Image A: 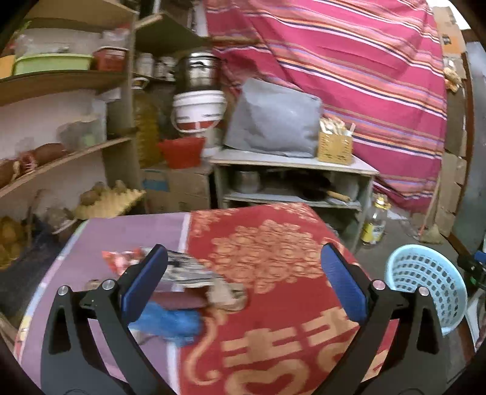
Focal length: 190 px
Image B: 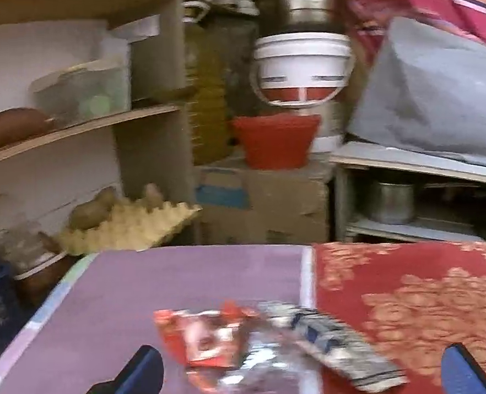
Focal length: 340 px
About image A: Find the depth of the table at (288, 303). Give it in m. 0.245 m.
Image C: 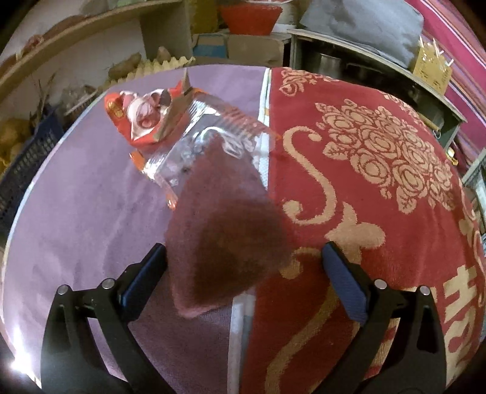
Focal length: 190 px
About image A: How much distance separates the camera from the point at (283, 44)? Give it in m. 0.830 m.
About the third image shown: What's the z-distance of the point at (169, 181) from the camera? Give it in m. 0.106 m.
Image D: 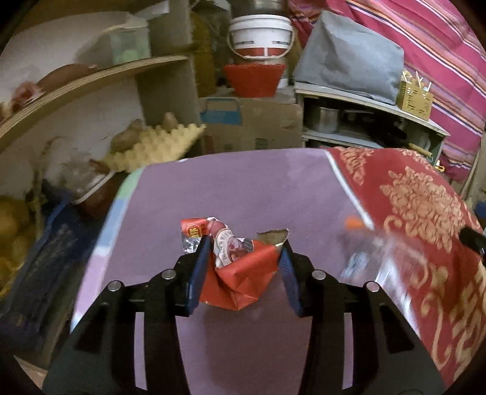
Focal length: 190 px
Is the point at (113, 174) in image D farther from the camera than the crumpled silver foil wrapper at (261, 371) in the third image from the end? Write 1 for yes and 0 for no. 1
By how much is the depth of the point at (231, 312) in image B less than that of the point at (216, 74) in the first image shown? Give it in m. 0.596 m.
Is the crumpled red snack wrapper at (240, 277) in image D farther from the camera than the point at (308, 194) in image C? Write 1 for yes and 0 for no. 0
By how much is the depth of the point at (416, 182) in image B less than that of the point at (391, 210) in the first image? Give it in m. 0.355 m.
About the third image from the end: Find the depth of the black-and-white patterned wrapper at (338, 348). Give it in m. 0.207 m.
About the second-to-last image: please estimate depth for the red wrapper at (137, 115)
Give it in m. 0.113 m.
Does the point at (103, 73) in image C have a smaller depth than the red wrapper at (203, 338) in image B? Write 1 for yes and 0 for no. 0
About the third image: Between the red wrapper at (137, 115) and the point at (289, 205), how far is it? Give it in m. 0.128 m.
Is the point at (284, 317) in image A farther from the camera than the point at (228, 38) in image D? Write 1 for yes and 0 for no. 0
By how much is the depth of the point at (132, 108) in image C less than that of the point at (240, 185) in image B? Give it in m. 0.707 m.
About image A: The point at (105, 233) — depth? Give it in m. 0.394 m.
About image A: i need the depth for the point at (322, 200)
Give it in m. 0.840 m.
